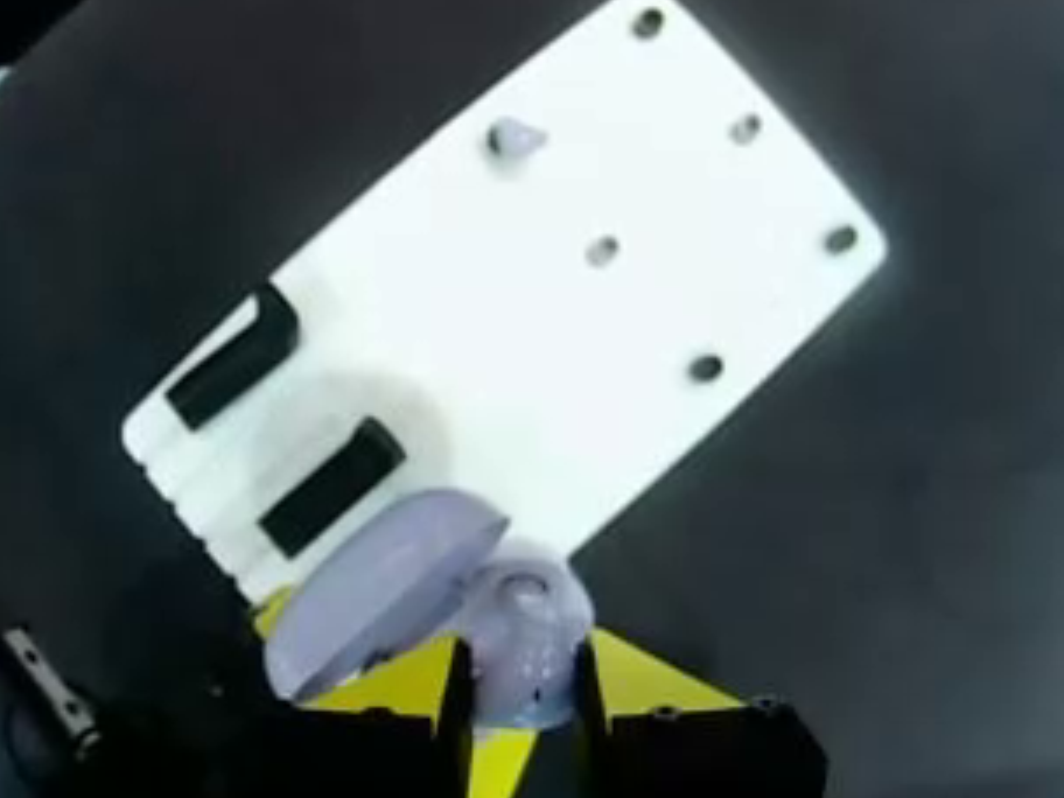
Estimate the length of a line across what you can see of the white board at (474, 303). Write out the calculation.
Actual size ≈ 15.8 cm
Opposite edges: (377, 182), (631, 499)
Size in pixels = √((631 − 377)² + (499 − 182)²) = 406 px
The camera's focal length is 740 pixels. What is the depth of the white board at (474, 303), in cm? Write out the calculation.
Depth = focal length × actual size ÷ size in pixels = 740 × 15.8 ÷ 406 = 28.8 cm
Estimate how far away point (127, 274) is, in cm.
27.5
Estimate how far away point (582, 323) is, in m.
0.281
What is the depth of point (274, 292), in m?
0.248
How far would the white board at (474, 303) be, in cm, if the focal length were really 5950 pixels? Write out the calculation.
Depth = focal length × actual size ÷ size in pixels = 5950 × 15.8 ÷ 406 = 231.6 cm
